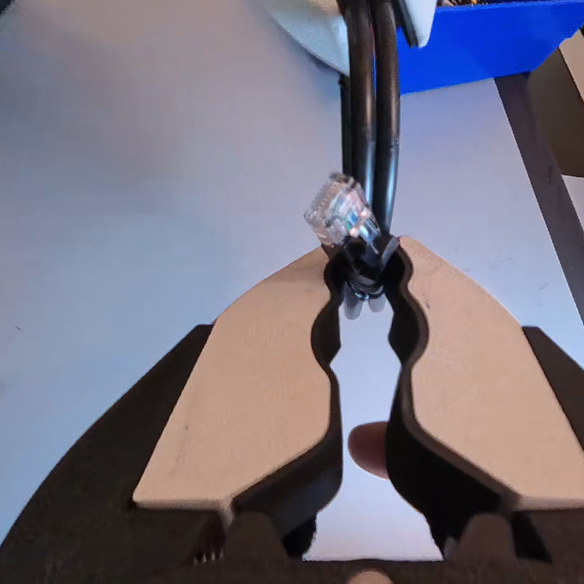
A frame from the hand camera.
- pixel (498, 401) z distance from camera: 7.3 cm
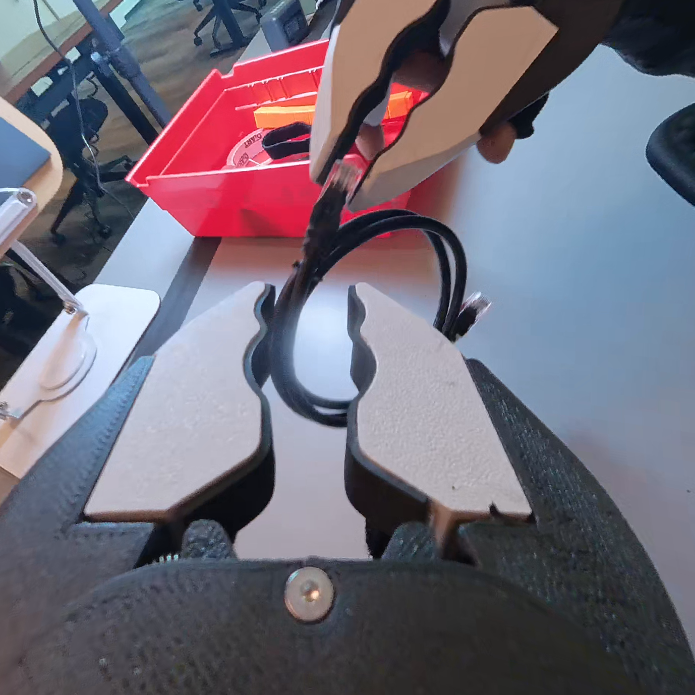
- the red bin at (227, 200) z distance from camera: 39.4 cm
